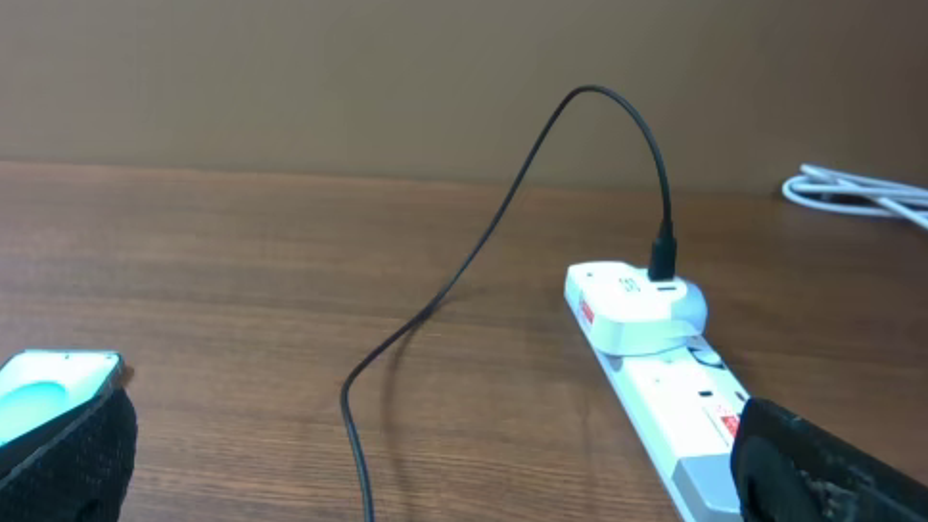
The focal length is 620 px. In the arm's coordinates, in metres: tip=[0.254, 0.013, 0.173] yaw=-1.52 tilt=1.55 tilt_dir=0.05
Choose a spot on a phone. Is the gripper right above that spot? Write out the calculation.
Phone: pixel (46, 380)
Going straight down, the gripper lands: below the picture
Error right in the picture ≈ -0.218 m
Error up in the picture ≈ 0.202 m
Picture right, in the arm's axes = (cos(yaw), sin(yaw)) = (cos(-1.52), sin(-1.52)) = (0.051, -0.999)
Picture up, in the arm's axes = (-sin(yaw), cos(yaw)) = (0.999, 0.051)
Move = error right · picture right + error up · picture up = -0.218 · (0.051, -0.999) + 0.202 · (0.999, 0.051) = (0.191, 0.228) m
Goal = tip + move = (0.254, 0.013) + (0.191, 0.228) = (0.445, 0.241) m
Length of the move = √(0.191² + 0.228²) = 0.297 m
Lined up (within 0.02 m)? 0.297 ≥ 0.02, so no
